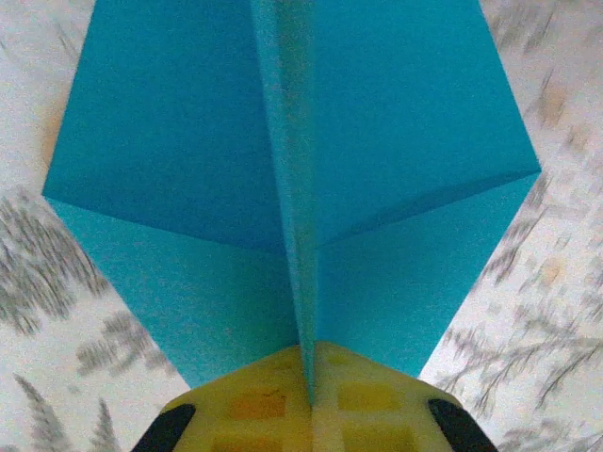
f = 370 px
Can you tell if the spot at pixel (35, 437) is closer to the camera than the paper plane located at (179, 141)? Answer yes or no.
no
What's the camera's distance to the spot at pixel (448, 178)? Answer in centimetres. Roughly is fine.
7
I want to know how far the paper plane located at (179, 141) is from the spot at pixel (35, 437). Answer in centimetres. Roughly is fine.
13
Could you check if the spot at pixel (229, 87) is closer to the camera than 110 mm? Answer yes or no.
yes
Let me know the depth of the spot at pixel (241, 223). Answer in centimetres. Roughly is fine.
7
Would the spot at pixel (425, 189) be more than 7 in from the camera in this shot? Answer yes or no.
no
